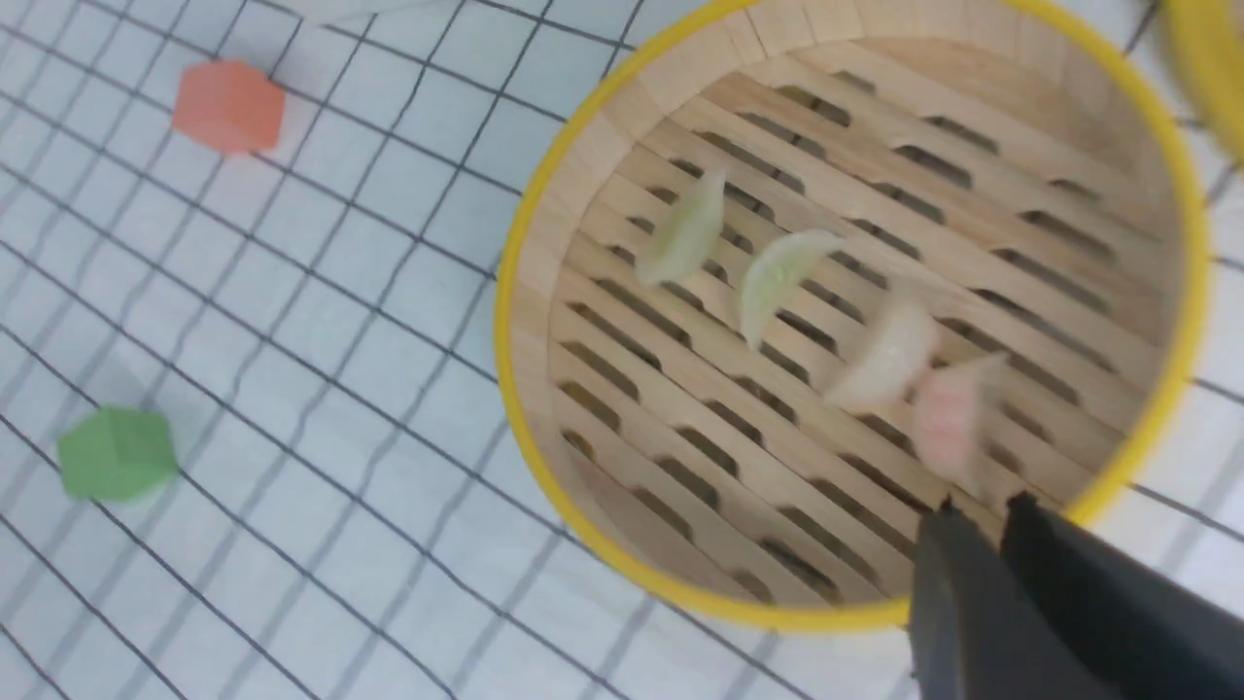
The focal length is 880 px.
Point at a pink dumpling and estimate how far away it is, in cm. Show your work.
Location: (948, 423)
Opposite edges: (913, 409), (983, 422)
Span in pixels = √((983 − 913)² + (422 − 409)²) = 71 px
Real span ≈ 2.1 cm
Distance from the camera = focal length × real span / span in pixels = 880 × 2.1 / 71 = 26.0 cm
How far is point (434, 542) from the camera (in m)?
0.370
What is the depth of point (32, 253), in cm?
51.6
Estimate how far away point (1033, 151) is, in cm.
28.5
